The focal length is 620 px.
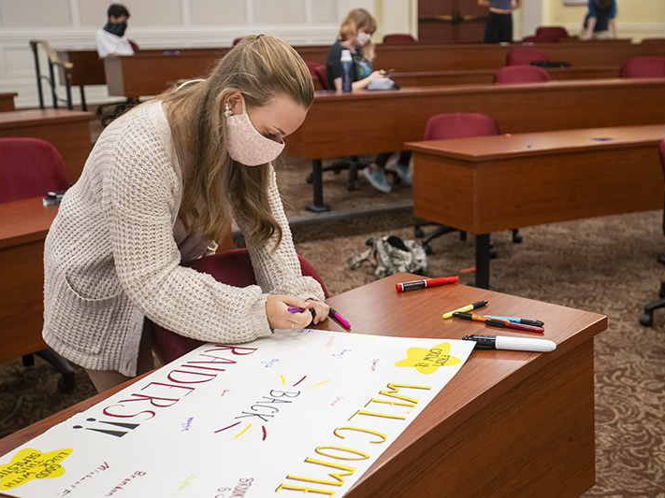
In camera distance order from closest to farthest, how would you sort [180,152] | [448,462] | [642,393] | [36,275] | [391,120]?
[448,462]
[180,152]
[36,275]
[642,393]
[391,120]

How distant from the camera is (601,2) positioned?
28.1 ft

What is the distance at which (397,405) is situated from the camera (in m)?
0.83

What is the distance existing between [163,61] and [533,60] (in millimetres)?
3902

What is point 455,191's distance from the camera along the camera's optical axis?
290 cm

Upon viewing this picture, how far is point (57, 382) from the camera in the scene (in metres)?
2.30

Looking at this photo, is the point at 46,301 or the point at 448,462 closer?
the point at 448,462

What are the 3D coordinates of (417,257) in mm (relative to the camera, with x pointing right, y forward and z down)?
(453, 3313, 45)

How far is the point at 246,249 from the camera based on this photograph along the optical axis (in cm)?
127

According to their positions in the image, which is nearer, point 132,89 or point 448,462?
point 448,462

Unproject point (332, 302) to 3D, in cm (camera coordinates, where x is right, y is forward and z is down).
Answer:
(0, 123, 11)

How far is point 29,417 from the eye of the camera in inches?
82.5

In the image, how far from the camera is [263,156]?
1.12m

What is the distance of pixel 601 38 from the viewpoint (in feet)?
28.2

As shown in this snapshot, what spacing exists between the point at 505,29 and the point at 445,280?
7024mm

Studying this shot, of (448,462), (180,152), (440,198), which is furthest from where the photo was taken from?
(440,198)

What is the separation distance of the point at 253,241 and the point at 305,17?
933cm

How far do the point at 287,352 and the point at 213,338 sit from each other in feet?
0.41

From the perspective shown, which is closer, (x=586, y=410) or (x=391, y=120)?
(x=586, y=410)

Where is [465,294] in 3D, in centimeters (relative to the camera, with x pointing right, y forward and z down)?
(26, 122, 9)

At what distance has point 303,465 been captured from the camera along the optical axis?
0.71 metres

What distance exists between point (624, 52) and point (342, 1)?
14.6ft

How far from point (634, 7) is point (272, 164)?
12.4 metres
